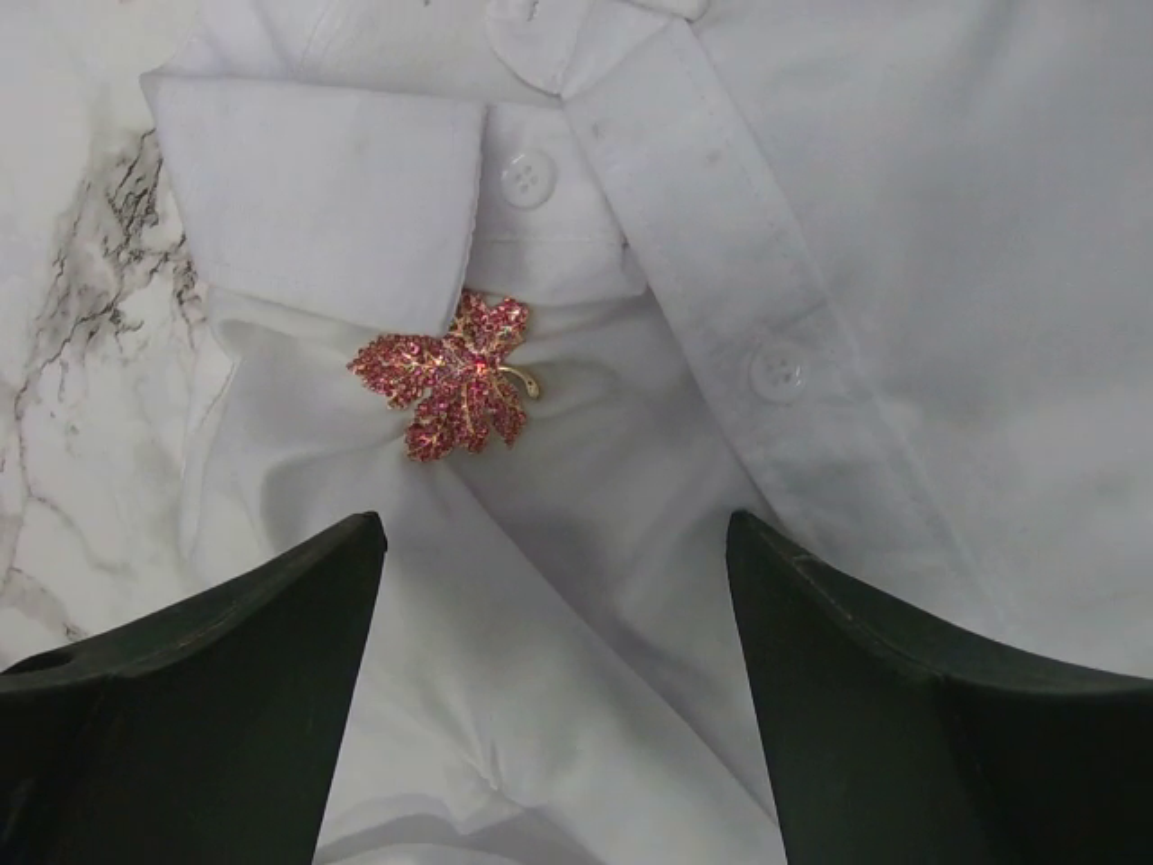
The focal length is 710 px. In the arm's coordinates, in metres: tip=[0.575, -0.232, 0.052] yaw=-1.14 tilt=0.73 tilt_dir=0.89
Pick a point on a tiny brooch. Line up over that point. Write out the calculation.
Tiny brooch: pixel (458, 377)
Going straight down, the gripper lands at: (593, 496)
Offset right in the picture ≈ -0.030 m
Offset up in the picture ≈ 0.029 m
Picture right, in the arm's axes = (cos(yaw), sin(yaw)) = (cos(-1.14), sin(-1.14)) = (0.418, -0.909)
Picture up, in the arm's axes = (-sin(yaw), cos(yaw)) = (0.909, 0.418)
Move = offset right × picture right + offset up × picture up = -0.030 × (0.418, -0.909) + 0.029 × (0.909, 0.418) = (0.014, 0.039) m
Target = tip + move = (0.575, -0.232) + (0.014, 0.039) = (0.589, -0.193) m
Distance to move = √(0.014² + 0.039²) = 0.041 m
Lined up already (within 0.02 m)? 0.041 ≥ 0.02, so no
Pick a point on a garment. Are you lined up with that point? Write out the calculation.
Garment: pixel (858, 220)
Going straight down, the gripper lands at: (593, 496)
Offset right in the picture ≈ 0.055 m
Offset up in the picture ≈ 0.063 m
Picture right, in the arm's axes = (cos(yaw), sin(yaw)) = (cos(-1.14), sin(-1.14)) = (0.418, -0.909)
Picture up, in the arm's axes = (-sin(yaw), cos(yaw)) = (0.909, 0.418)
Move = offset right × picture right + offset up × picture up = 0.055 × (0.418, -0.909) + 0.063 × (0.909, 0.418) = (0.080, -0.024) m
Target = tip + move = (0.575, -0.232) + (0.080, -0.024) = (0.655, -0.256) m
Distance to move = √(0.080² + (-0.024)²) = 0.084 m
Lined up (within 0.02 m)? 0.084 ≥ 0.02, so no
